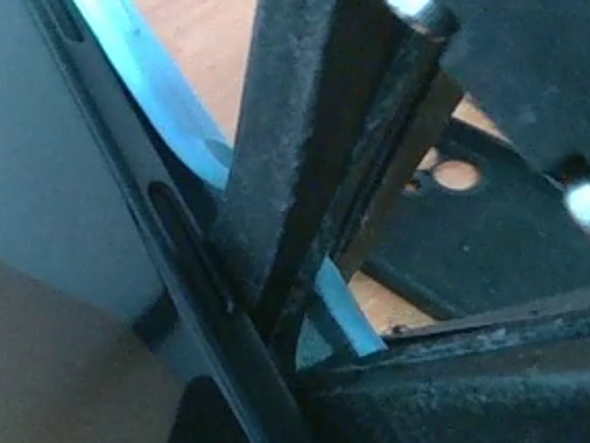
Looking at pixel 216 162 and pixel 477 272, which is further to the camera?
pixel 477 272

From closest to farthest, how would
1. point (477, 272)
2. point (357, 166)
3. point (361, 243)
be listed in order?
point (357, 166) < point (361, 243) < point (477, 272)

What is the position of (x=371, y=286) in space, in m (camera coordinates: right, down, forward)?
(0.026, 0.023, 0.290)

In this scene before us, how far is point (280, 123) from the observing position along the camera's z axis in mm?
79

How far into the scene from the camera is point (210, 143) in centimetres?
10.3

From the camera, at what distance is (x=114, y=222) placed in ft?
0.33

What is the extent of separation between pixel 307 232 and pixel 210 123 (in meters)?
0.03

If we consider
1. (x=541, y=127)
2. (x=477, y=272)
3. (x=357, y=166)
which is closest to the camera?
(x=541, y=127)

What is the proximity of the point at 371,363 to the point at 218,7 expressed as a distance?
1.086ft

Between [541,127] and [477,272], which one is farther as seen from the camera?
[477,272]

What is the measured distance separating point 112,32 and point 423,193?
22.0 centimetres

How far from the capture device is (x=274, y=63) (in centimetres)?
7.7

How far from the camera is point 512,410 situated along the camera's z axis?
71mm

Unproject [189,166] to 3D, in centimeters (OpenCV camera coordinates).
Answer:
(-1.3, -0.7, 10.0)

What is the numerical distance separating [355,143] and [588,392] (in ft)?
0.11

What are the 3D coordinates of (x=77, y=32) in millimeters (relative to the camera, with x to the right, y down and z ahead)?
(-29, -26, 106)

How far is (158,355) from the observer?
99 millimetres

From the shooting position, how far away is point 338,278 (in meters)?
0.10

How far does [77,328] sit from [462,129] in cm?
24.6

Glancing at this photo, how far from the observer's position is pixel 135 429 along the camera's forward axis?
10.6 centimetres

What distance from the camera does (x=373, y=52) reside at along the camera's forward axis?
0.250ft

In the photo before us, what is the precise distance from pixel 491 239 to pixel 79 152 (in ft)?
0.71
